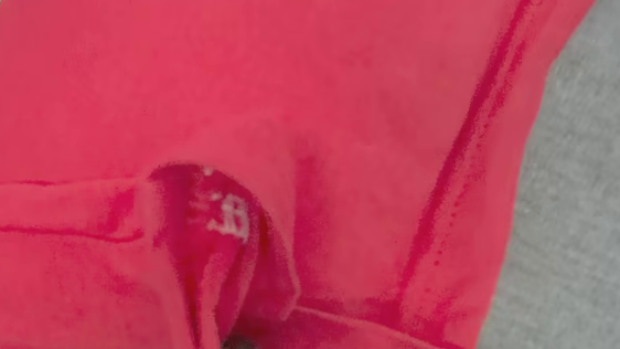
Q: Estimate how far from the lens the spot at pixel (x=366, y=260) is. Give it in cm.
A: Roughly 13 centimetres.
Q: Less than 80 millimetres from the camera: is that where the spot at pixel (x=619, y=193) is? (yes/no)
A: No.
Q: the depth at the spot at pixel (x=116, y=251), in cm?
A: Roughly 12 centimetres.
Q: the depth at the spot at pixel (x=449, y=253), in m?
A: Roughly 0.13 metres.
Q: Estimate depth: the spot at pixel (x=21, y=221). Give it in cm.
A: Roughly 13 centimetres.
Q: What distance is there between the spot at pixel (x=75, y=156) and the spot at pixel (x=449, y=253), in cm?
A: Roughly 10 centimetres.
